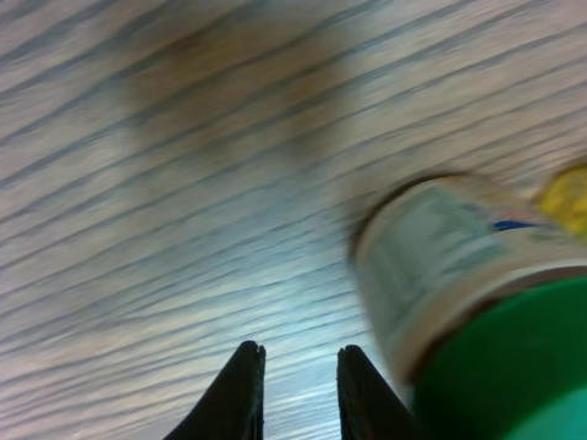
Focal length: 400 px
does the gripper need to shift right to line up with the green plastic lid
Yes.
